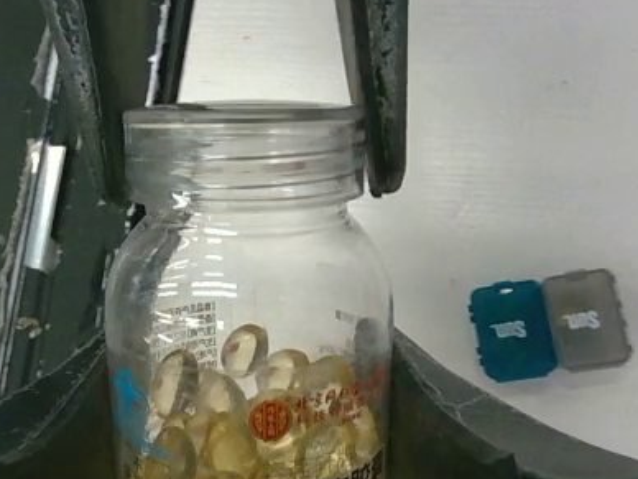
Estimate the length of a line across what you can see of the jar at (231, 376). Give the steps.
Real span ≈ 4.6 cm
Opposite edges: (112, 376), (388, 376)
Apparent span = 388 − 112 = 276 px
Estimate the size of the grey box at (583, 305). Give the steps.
Real span ≈ 3.8 cm
Opposite edges: (576, 272), (597, 367)
Apparent span = √((597 − 576)² + (367 − 272)²) = 97 px
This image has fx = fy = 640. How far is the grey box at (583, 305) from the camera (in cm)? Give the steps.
Distance = focal length × real span / apparent span = 640 × 3.8 / 97 = 25.1 cm
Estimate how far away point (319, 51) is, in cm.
32.8
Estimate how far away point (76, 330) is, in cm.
33.6
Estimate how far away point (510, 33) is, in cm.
30.4
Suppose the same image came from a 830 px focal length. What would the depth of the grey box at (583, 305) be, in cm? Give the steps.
Distance = focal length × real span / apparent span = 830 × 3.8 / 97 = 32.5 cm
